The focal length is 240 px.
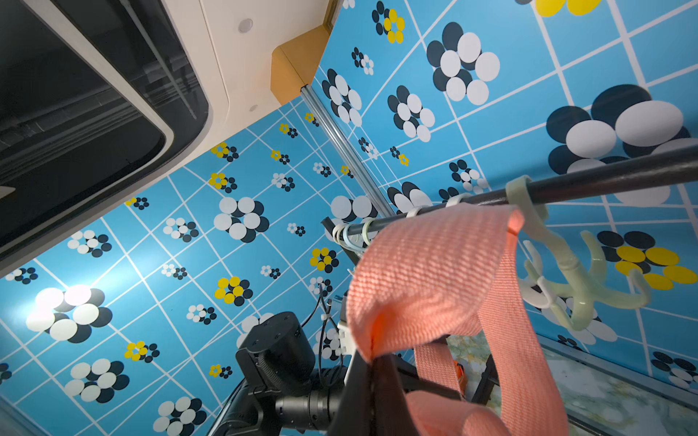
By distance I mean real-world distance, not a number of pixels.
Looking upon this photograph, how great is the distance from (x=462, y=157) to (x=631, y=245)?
0.297 meters

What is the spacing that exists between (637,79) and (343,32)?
1.741 ft

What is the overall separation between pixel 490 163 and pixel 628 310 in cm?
35.3

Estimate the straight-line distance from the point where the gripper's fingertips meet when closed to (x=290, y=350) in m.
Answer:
0.216

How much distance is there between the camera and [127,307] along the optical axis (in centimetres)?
65.2

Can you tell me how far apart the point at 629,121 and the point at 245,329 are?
93.9 cm

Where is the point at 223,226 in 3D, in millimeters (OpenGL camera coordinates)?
(-423, -37, -741)

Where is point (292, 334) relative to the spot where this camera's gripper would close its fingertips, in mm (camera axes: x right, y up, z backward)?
(-80, -78, -182)

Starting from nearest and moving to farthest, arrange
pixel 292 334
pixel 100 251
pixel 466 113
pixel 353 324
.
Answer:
1. pixel 353 324
2. pixel 292 334
3. pixel 466 113
4. pixel 100 251

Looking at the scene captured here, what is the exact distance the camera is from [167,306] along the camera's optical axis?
2.246 feet

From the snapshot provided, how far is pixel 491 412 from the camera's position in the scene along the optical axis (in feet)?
0.360

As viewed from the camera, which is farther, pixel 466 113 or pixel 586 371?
pixel 586 371

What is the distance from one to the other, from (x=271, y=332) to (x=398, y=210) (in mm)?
625

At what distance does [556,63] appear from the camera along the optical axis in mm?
321

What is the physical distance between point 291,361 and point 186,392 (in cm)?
67.6

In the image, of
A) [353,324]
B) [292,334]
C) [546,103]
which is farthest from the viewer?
[546,103]

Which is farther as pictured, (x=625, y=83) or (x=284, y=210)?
(x=284, y=210)

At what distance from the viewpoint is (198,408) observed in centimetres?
70.1

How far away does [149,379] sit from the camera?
664 mm

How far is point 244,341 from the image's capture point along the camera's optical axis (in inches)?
11.24

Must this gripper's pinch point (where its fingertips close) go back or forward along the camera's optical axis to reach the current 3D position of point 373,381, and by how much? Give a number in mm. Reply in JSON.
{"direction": "back", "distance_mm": 25}

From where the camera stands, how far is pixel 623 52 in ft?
0.891

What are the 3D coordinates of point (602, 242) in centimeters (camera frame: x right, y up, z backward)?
(40.7, -4.6, -41.2)

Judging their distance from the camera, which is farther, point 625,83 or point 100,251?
point 100,251

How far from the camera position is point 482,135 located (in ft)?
1.506

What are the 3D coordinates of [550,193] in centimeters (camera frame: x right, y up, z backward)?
(12.1, 1.2, -15.7)

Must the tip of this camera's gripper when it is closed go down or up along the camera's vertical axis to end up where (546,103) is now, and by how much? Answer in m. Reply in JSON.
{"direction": "up", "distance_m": 0.200}
